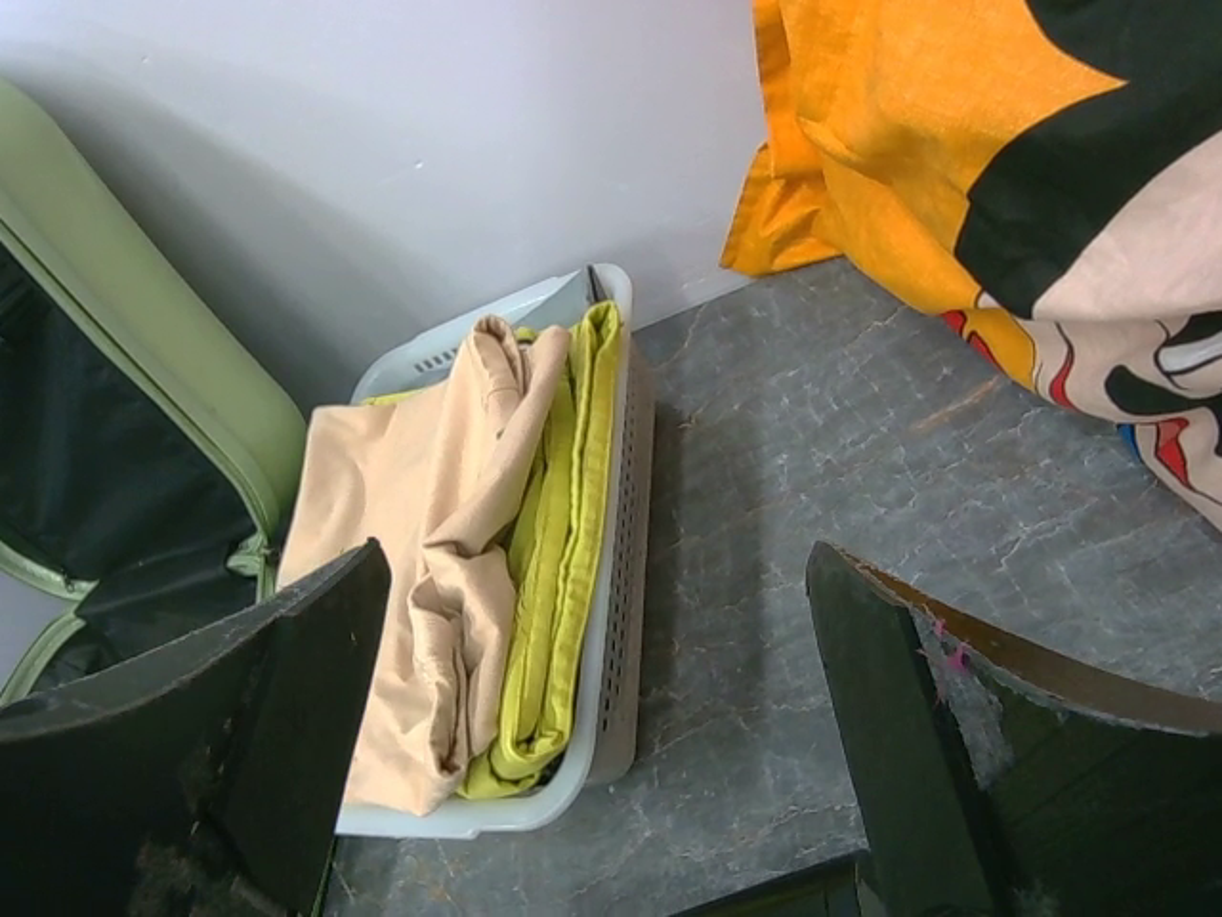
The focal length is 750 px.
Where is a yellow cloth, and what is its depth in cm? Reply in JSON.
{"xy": [558, 530], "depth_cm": 38.5}
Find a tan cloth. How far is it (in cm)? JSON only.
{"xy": [422, 472], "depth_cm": 47.0}
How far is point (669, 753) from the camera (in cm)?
42.2
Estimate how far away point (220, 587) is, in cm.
59.0
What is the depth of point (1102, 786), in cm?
6.3
